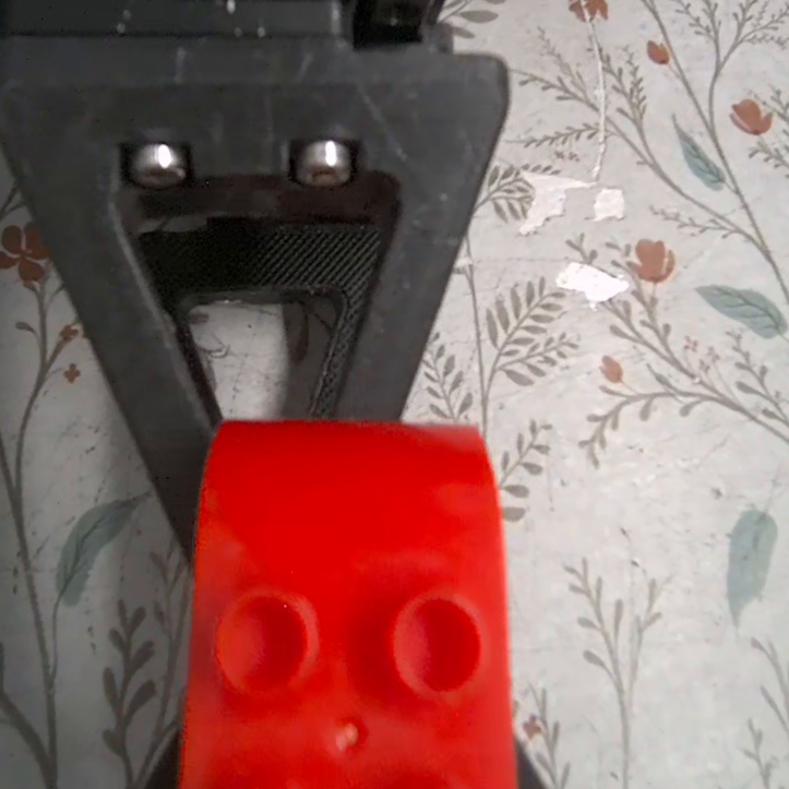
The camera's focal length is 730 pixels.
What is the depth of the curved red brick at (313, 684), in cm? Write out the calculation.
Real size ~ 3.1 cm
Edges: (187, 683), (510, 687)
Size in pixels = sqrt((510 - 187)**2 + (687 - 683)**2) = 323 px
Depth = focal length * real size / size in pixels = 730 * 3.1 / 323 = 7.0 cm
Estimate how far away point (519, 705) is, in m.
0.159
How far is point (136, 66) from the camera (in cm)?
9.6
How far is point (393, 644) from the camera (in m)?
0.069
